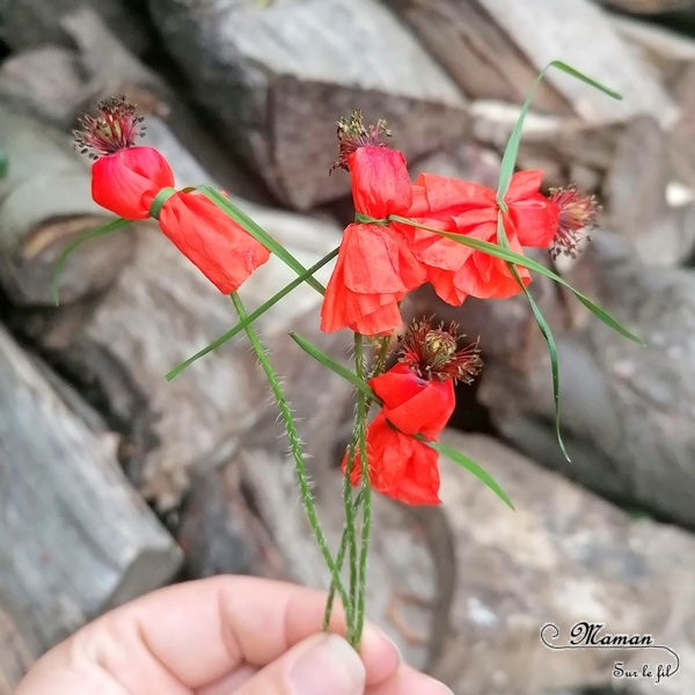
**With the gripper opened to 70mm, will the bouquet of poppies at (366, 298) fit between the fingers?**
no

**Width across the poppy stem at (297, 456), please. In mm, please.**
2mm

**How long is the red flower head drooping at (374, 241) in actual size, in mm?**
46mm

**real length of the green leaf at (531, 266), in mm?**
59mm

